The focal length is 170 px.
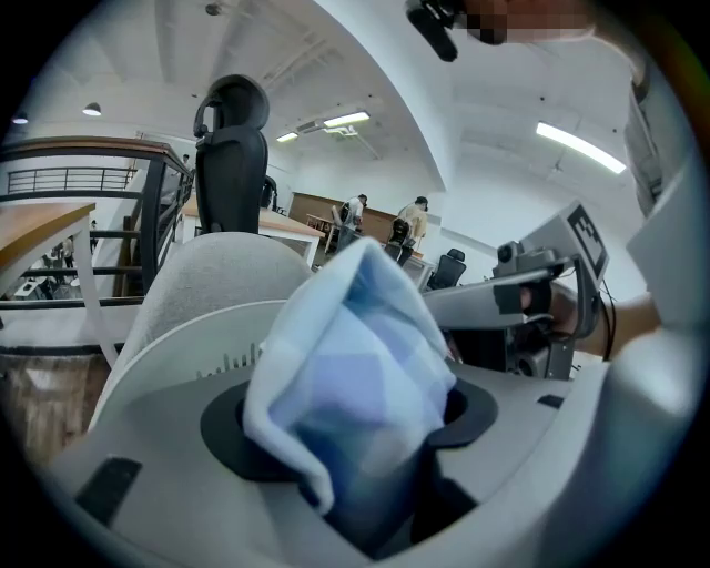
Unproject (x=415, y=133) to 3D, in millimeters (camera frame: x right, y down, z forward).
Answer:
(687, -1617, 1435)

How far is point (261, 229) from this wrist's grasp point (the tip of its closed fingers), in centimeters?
86.4

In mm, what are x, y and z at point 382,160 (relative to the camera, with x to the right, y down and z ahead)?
(679, -2801, 3400)

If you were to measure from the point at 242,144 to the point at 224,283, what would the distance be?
0.278 meters

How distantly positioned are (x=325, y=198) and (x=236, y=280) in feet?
15.505

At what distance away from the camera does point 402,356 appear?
2.51 inches

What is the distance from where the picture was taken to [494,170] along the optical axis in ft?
7.168

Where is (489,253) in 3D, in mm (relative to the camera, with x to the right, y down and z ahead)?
(2432, -472, 2481)

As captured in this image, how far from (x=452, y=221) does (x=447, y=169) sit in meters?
0.939

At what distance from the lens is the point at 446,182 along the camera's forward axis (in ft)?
7.982

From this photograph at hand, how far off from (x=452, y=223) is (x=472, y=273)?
3.254ft

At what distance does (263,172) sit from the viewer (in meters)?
0.275

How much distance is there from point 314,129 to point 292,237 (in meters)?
3.813

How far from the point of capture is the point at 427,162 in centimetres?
196.1

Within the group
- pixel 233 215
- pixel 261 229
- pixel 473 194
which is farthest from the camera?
pixel 473 194

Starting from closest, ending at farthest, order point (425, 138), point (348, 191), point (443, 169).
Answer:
point (425, 138) → point (443, 169) → point (348, 191)

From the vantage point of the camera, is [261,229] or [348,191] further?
[348,191]

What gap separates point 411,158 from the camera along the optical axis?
3041mm

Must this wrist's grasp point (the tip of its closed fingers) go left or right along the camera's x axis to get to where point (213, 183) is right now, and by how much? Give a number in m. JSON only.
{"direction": "left", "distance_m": 0.429}

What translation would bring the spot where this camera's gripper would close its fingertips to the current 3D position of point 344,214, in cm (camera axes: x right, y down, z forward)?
(-18.5, -139.1, 317.9)

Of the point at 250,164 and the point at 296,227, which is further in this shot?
the point at 296,227

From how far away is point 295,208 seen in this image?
5.027m

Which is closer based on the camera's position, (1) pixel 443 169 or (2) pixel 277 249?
(2) pixel 277 249

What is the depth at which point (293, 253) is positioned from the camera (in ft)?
1.095

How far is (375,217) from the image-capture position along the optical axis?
11.806ft

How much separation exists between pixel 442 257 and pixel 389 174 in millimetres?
2168
